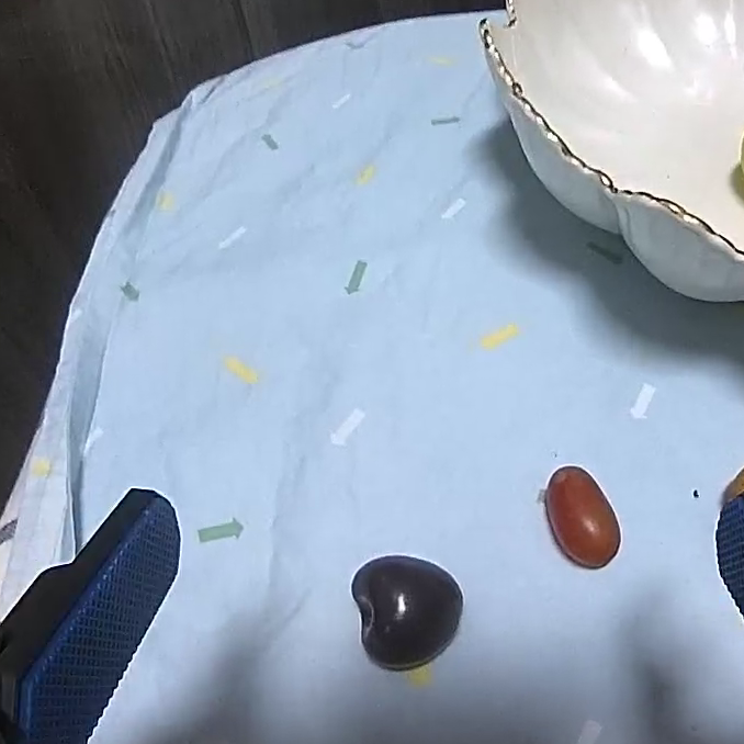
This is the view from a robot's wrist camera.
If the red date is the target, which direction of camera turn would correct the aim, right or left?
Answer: Right.
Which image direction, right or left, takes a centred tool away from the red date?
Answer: Left.
